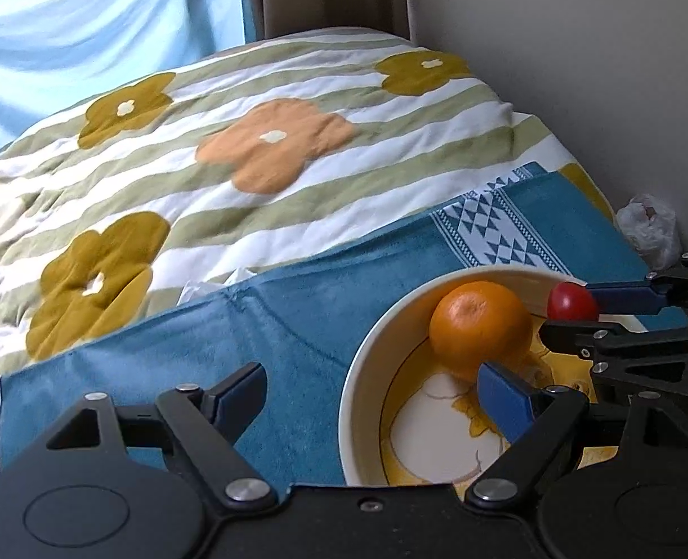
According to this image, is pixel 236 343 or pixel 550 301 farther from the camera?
pixel 236 343

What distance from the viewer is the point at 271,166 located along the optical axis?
0.70 meters

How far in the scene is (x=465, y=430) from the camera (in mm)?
221

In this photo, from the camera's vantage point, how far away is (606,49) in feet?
2.06

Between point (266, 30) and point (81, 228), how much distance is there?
90.8 centimetres

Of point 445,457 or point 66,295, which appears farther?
point 66,295

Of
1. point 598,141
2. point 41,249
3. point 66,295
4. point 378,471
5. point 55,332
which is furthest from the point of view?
point 598,141

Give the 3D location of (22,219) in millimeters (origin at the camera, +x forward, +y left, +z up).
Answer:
(696, 691, 124)

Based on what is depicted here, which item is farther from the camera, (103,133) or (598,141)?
(103,133)

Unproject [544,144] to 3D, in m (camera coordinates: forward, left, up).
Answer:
(0.634, -0.341, 0.232)

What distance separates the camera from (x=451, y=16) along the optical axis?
102.0 centimetres

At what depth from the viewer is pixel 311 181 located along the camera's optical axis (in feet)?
2.23

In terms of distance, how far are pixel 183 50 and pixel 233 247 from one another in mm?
1044

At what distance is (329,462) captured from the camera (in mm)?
221

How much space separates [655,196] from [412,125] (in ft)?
1.73

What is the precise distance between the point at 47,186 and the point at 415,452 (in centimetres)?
93.9

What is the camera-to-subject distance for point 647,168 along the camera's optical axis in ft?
2.19

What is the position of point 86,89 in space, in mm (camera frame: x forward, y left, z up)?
(1136, 893, 639)

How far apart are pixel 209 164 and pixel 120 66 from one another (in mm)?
857

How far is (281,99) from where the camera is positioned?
832 millimetres

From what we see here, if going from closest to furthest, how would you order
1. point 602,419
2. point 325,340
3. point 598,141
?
point 602,419, point 325,340, point 598,141

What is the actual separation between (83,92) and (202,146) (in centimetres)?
82.8

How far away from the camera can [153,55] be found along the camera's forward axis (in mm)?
1181
